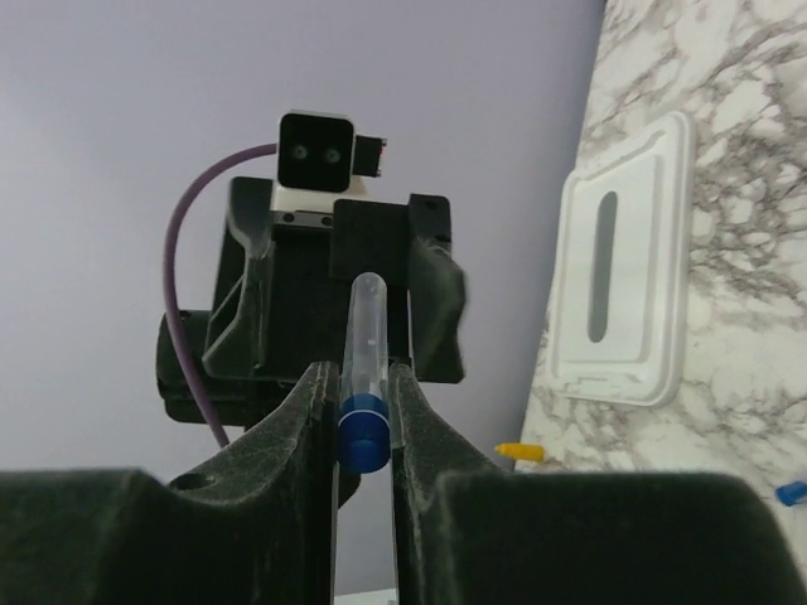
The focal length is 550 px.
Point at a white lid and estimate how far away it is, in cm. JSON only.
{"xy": [617, 311], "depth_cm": 56.6}
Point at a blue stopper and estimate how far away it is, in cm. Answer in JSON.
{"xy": [792, 492], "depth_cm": 36.1}
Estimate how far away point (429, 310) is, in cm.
22.9
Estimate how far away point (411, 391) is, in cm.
11.7
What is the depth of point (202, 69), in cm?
68.6
